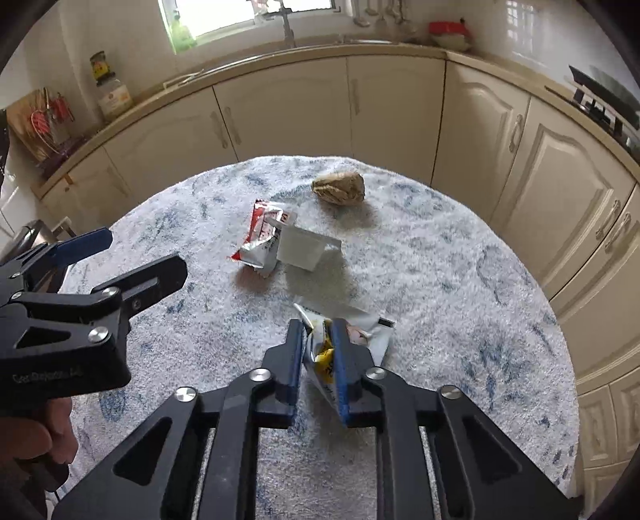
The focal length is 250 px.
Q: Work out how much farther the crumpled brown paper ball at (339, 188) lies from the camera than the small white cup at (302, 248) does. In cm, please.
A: 2.7
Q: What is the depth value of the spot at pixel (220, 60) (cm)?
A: 83.1
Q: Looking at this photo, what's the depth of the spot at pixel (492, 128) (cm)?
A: 59.2
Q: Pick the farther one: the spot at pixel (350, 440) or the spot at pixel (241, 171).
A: spot at pixel (241, 171)
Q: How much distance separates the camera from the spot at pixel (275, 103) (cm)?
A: 65.2
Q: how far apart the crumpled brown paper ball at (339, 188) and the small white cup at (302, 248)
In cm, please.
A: 6.1
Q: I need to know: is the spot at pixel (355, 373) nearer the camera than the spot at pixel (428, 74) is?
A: yes
